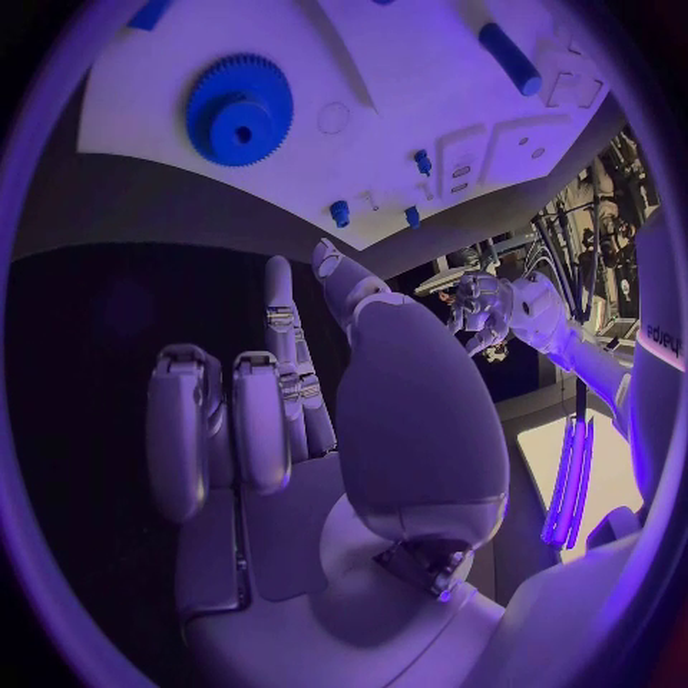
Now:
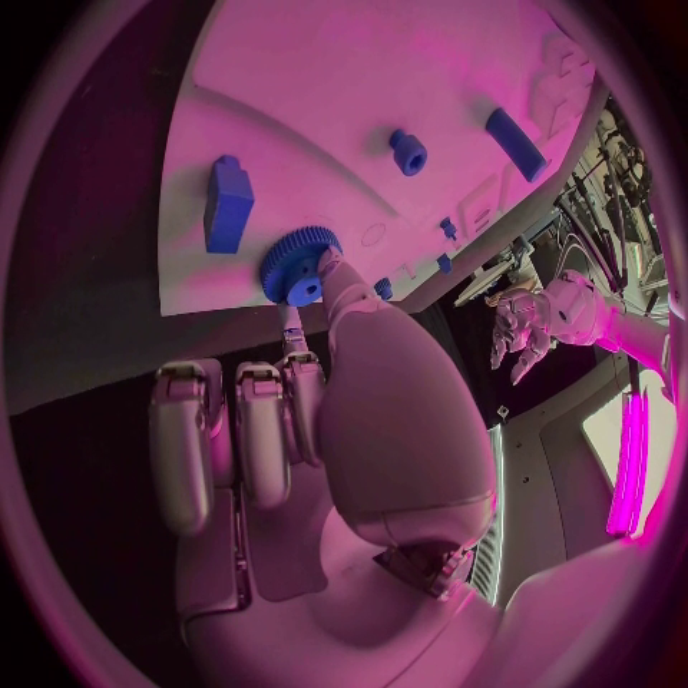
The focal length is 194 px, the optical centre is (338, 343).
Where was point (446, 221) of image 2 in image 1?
[422, 153]
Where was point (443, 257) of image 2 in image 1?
[412, 210]
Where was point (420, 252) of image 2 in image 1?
[388, 182]
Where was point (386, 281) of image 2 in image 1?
[344, 204]
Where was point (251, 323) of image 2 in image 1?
[178, 198]
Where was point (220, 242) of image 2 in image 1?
moved
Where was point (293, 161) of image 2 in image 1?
out of view
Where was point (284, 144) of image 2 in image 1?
out of view
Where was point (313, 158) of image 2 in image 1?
out of view
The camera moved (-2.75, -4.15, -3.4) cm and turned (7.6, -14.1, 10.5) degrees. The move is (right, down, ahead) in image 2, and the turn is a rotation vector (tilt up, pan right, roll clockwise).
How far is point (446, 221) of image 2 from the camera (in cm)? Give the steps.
Same point in image 1: (422, 153)
Lens distortion: too large to triangulate
Depth by eye ≈ 17.8 cm
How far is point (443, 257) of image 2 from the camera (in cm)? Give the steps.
Same point in image 1: (412, 210)
Lens distortion: too large to triangulate
Depth by eye ≈ 27.7 cm
